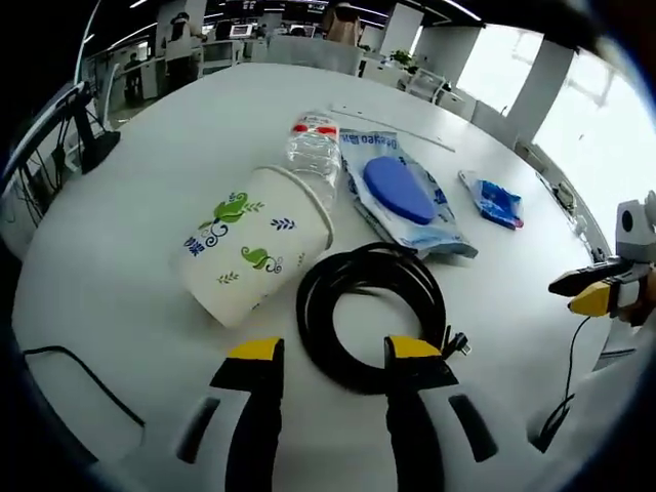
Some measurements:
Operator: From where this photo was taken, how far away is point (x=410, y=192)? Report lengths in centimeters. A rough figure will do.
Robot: 23 cm
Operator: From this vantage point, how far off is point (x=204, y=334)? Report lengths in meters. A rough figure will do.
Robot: 0.11 m
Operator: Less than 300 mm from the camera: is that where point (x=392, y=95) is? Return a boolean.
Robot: false
